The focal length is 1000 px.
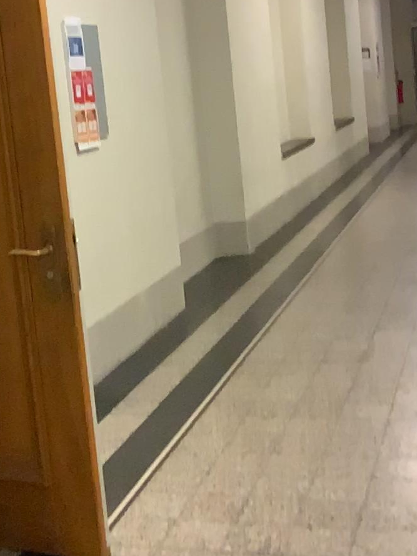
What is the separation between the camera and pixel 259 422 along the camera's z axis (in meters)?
4.25

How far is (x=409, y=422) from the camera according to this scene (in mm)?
4114

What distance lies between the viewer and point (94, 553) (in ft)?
10.5

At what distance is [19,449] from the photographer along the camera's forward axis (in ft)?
10.8

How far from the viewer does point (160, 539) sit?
3301 mm

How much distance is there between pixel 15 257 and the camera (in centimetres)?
310

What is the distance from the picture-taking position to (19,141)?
2.99 metres

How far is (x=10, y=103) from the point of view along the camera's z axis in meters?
2.97
